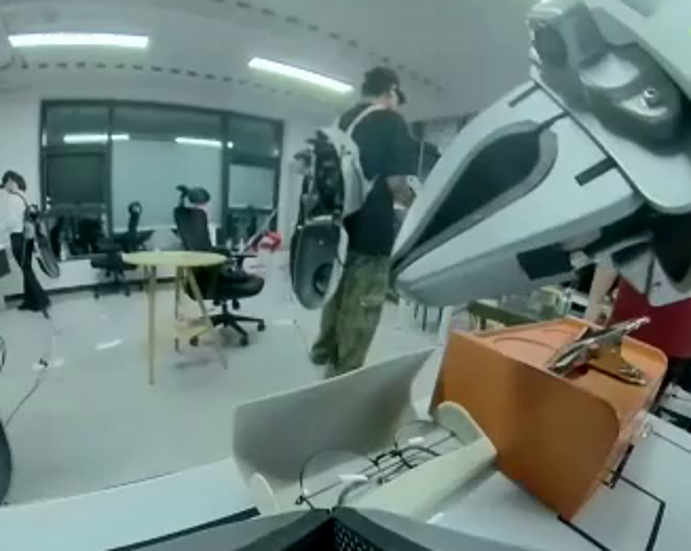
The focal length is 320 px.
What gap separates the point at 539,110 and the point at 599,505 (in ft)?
0.852

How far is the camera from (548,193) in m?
0.111

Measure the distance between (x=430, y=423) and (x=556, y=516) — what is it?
0.122 m

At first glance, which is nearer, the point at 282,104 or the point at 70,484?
the point at 70,484

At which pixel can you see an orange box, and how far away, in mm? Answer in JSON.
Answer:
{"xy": [537, 419], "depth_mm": 182}

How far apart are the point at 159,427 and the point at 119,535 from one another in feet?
5.052

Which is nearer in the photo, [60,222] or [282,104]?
[60,222]

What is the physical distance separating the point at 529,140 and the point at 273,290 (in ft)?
14.041

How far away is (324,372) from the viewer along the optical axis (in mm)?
2111

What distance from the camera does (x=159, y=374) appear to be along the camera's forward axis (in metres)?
1.788

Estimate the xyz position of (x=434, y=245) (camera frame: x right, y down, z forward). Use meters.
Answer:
(0.039, -0.014, 0.141)

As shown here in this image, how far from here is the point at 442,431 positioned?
0.773ft

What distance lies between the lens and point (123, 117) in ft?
12.630

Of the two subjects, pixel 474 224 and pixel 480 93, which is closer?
pixel 474 224

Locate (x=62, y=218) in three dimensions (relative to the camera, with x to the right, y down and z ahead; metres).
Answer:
(-3.742, -0.953, 3.489)

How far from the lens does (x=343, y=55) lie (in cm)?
346.9

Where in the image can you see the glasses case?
(332, 408)

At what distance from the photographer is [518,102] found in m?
0.143

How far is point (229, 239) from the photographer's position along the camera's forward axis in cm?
502.8
